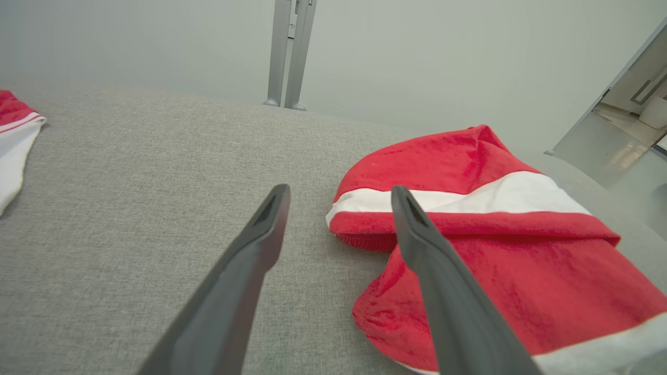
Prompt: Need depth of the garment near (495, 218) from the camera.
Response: 151 mm.

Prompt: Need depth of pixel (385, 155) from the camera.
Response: 214 mm.

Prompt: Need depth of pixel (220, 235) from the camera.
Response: 187 mm.

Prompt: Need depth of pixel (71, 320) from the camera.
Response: 129 mm.

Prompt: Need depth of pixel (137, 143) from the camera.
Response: 238 mm.

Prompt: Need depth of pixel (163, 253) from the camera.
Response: 167 mm.

